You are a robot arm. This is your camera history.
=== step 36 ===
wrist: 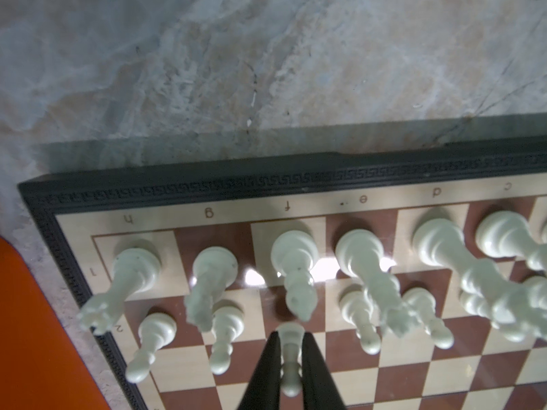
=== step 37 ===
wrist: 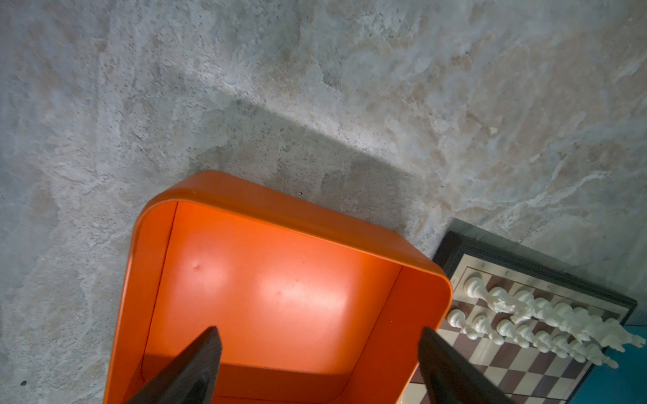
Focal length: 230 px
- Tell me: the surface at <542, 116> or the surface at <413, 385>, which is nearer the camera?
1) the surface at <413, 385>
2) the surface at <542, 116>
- 2) the surface at <542, 116>
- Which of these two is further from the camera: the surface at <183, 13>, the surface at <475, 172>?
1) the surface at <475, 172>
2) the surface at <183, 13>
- 1) the surface at <475, 172>
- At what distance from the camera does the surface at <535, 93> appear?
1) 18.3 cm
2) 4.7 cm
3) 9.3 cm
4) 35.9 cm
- 1) 18.3 cm
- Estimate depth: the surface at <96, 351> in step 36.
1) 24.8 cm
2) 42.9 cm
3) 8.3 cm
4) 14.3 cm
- 4) 14.3 cm
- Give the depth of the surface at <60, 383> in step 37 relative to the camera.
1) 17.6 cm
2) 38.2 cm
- 1) 17.6 cm
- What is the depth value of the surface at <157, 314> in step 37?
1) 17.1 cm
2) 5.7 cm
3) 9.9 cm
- 1) 17.1 cm
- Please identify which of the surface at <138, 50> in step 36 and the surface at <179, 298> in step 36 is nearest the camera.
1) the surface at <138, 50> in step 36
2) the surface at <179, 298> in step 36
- 1) the surface at <138, 50> in step 36
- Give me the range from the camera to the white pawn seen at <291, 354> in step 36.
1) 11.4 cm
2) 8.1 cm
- 2) 8.1 cm
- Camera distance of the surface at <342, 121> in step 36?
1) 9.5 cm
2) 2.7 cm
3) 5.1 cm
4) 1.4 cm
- 1) 9.5 cm
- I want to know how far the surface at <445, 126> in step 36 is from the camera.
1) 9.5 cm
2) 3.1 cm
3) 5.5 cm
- 1) 9.5 cm
